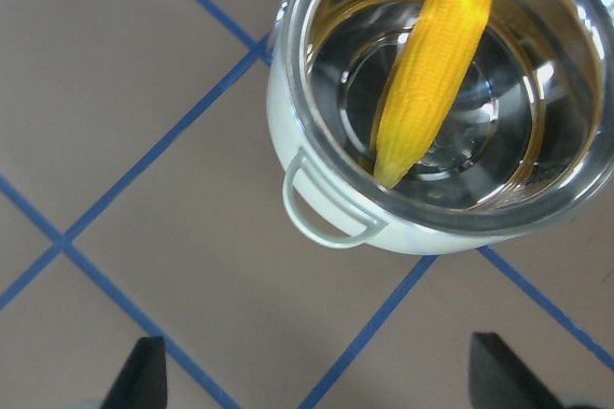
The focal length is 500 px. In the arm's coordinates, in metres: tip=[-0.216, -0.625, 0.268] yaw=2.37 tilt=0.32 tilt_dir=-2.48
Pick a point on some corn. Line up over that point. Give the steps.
Corn: pixel (433, 64)
Going straight down, the gripper lands at: (276, 301)
Offset right in the picture ≈ 0.116 m
Offset up in the picture ≈ 0.174 m
Picture right, in the arm's axes = (cos(yaw), sin(yaw)) = (cos(2.37), sin(2.37)) = (-0.717, 0.697)
Picture up, in the arm's axes = (-sin(yaw), cos(yaw)) = (-0.697, -0.717)
Move = offset right × picture right + offset up × picture up = 0.116 × (-0.717, 0.697) + 0.174 × (-0.697, -0.717) = (-0.204, -0.044) m
Target = tip + move = (-0.216, -0.625) + (-0.204, -0.044) = (-0.420, -0.669) m
Length of the move = √((-0.204)² + (-0.044)²) = 0.209 m
Lined up before the move (within 0.02 m)? 0.209 ≥ 0.02, so no
